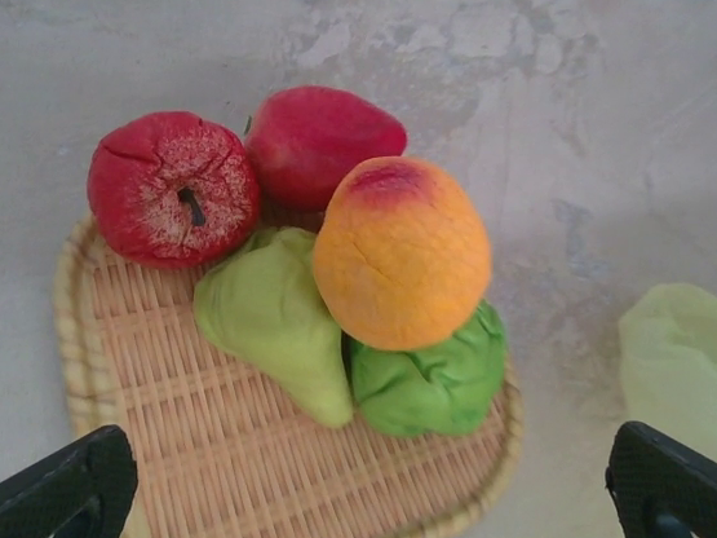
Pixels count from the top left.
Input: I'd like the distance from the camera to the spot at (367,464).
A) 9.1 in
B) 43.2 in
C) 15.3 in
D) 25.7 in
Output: A
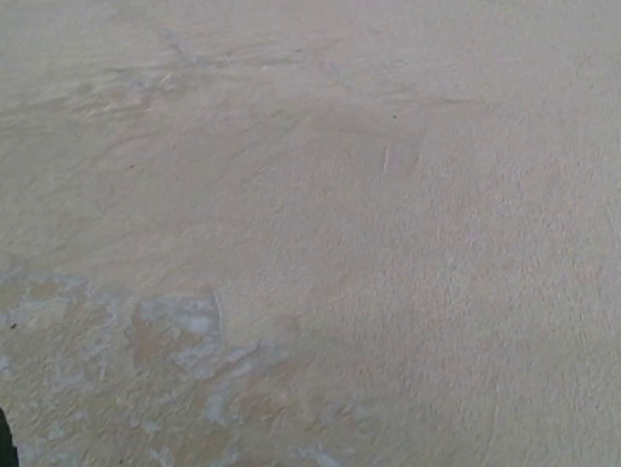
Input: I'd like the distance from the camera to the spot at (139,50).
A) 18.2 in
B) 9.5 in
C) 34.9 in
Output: B
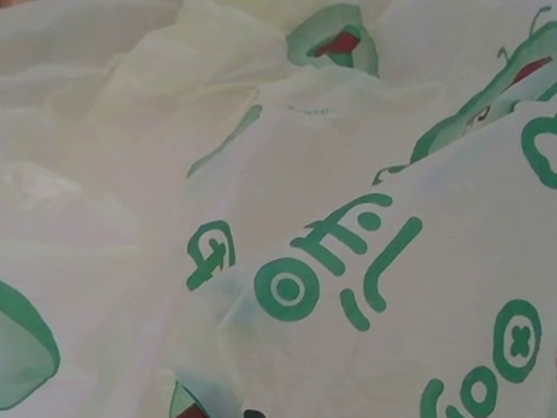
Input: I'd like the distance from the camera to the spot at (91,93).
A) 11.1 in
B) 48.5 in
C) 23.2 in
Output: A
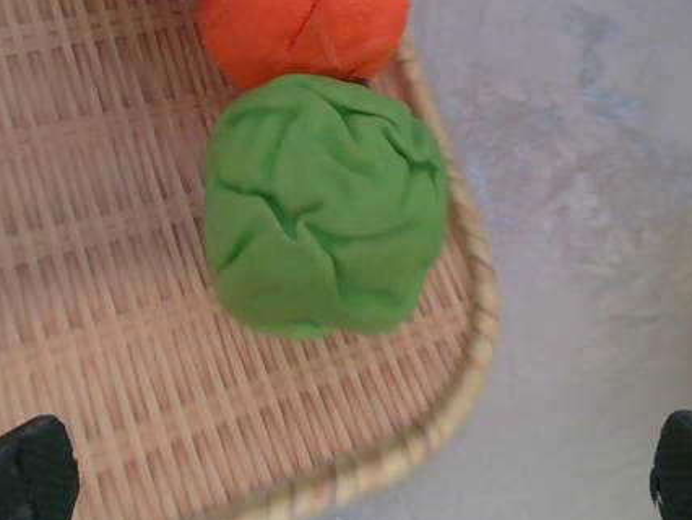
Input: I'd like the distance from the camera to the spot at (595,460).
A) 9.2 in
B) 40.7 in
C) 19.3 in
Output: A
